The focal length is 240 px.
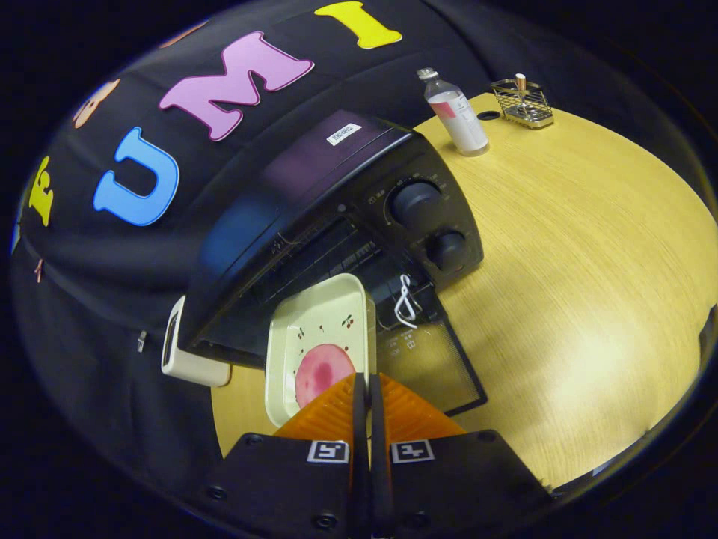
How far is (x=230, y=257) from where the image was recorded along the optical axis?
20.0 cm

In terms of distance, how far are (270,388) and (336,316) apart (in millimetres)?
103

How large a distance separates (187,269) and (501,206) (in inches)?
34.30

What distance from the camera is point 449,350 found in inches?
9.34

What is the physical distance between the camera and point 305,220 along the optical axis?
0.498 ft

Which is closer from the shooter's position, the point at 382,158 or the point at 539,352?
the point at 382,158

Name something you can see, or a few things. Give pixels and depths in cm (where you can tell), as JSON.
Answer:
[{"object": "black toaster oven", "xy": [329, 187], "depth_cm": 14.4}, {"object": "wooden table", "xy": [591, 299]}, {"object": "cream tray", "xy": [321, 322], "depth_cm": 20.7}, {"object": "small white clip", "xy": [404, 301], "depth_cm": 24.0}, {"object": "clear bottle", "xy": [456, 114]}, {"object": "wire basket", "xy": [522, 103]}]

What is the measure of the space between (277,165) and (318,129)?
70 mm

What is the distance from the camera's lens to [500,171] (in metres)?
0.309

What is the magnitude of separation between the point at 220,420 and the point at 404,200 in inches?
26.03

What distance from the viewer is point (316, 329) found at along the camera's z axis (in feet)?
0.676

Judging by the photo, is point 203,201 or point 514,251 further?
point 203,201

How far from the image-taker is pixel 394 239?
0.602ft

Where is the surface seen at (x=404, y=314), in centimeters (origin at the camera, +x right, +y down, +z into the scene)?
(4.5, 5.1, 23.9)

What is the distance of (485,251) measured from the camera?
10.65 inches

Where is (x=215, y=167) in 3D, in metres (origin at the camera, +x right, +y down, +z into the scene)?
(-0.387, -0.320, 0.524)

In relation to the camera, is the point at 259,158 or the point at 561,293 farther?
the point at 259,158

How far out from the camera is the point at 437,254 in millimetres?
201
